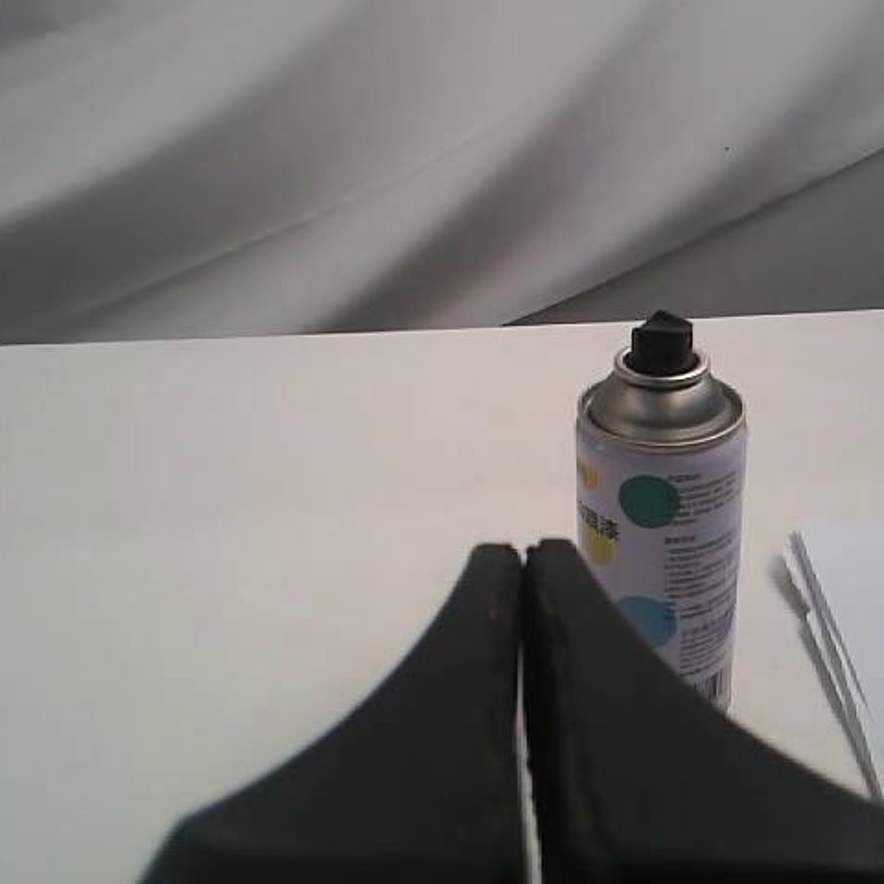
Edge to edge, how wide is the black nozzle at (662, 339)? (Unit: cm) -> About 2.1 centimeters across.
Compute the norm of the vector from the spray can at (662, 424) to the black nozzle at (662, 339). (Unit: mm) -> Roughly 29 millimeters in a straight line.
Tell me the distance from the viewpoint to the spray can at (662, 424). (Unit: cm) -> It's roughly 28.6 centimeters from the lens.
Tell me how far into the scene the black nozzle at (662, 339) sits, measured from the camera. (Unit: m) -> About 0.295 meters.
